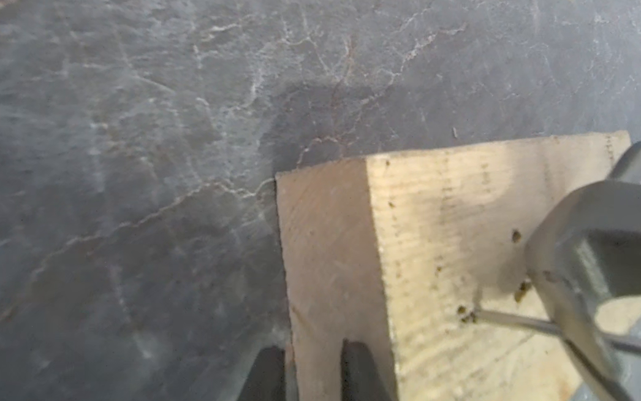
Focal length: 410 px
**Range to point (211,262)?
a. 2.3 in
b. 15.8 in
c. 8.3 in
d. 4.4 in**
d.

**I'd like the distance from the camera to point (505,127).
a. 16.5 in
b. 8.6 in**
b.

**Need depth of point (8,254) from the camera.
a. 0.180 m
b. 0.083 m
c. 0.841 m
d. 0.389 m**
b.

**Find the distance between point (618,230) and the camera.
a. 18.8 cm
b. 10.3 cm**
b.

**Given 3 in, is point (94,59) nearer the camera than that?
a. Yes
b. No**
b.

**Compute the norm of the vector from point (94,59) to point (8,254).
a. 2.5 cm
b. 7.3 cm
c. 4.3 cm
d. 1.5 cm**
c.

